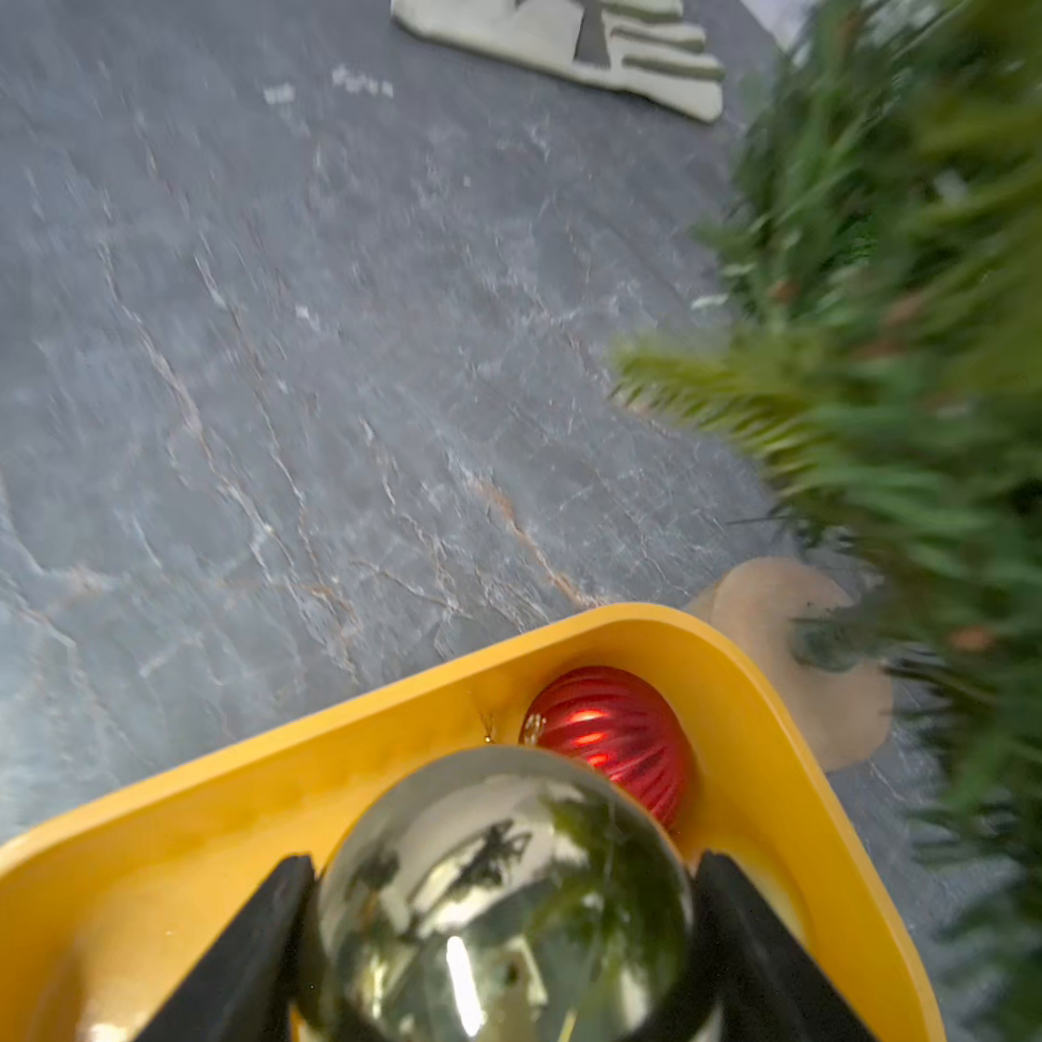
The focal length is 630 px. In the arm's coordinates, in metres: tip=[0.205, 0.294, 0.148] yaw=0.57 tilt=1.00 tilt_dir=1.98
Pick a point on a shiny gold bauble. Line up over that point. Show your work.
Shiny gold bauble: at (506, 927)
Spot straight below the gripper: (499, 898)
Gap right in the image ≈ -0.007 m
Gap up in the image ≈ -0.003 m
Image right, in the arm's axes = (cos(yaw), sin(yaw)) = (cos(0.57), sin(0.57)) = (0.842, 0.540)
Image up, in the arm's axes = (-sin(yaw), cos(yaw)) = (-0.540, 0.842)
Move = gap right × image right + gap up × image up = -0.007 × (0.842, 0.540) + (-0.003) × (-0.540, 0.842) = (-0.004, -0.006) m
Goal = tip + move = (0.205, 0.294) + (-0.004, -0.006) = (0.201, 0.288) m
Length of the move = √((-0.004)² + (-0.006)²) = 0.007 m
Lined up before moving (within 0.02 m)? 0.007 < 0.02, so yes
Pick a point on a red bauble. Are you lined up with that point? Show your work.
Red bauble: at (613, 740)
Spot straight below the gripper: (499, 898)
Gap right in the image ≈ 0.056 m
Gap up in the image ≈ 0.045 m
Image right, in the arm's axes = (cos(yaw), sin(yaw)) = (cos(0.57), sin(0.57)) = (0.842, 0.540)
Image up, in the arm's axes = (-sin(yaw), cos(yaw)) = (-0.540, 0.842)
Move = gap right × image right + gap up × image up = 0.056 × (0.842, 0.540) + 0.045 × (-0.540, 0.842) = (0.023, 0.068) m
Goal = tip + move = (0.205, 0.294) + (0.023, 0.068) = (0.228, 0.362) m
Length of the move = √(0.023² + 0.068²) = 0.072 m
Lined up (within 0.02 m)? 0.072 ≥ 0.02, so no
